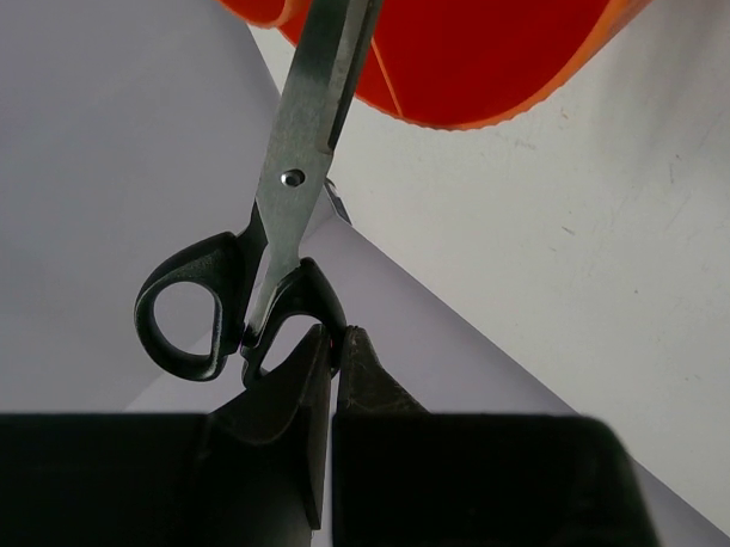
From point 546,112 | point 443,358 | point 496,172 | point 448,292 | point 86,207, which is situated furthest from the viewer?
point 443,358

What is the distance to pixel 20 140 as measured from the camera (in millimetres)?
394

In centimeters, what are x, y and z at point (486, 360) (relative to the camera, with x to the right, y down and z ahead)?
(16.2, 11.6, 62.6)

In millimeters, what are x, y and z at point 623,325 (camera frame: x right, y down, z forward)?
(177, 36, 321)

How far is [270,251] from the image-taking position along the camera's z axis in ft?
0.428

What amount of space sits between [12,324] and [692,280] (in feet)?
1.962

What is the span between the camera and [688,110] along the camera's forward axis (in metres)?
0.175

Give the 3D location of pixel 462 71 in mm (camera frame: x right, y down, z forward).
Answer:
(26, -54, 126)

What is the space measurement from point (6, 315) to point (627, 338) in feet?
1.896

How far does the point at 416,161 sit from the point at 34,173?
1.125 ft

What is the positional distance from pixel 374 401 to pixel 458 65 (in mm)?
93

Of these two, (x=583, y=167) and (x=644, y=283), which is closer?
(x=583, y=167)

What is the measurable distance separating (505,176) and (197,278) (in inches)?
8.86

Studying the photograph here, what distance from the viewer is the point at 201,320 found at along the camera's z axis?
70.5 centimetres

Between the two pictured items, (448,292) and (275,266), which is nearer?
(275,266)

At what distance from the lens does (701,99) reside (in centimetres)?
16.9

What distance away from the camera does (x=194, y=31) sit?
0.442m

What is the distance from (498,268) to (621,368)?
12.5 centimetres

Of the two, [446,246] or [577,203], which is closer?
[577,203]

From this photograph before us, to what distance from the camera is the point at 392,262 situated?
719 millimetres

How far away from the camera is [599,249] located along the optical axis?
11.03 inches

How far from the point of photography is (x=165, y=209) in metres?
0.539

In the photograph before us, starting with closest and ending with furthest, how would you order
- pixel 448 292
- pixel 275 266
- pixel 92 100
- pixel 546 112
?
pixel 275 266 → pixel 546 112 → pixel 92 100 → pixel 448 292
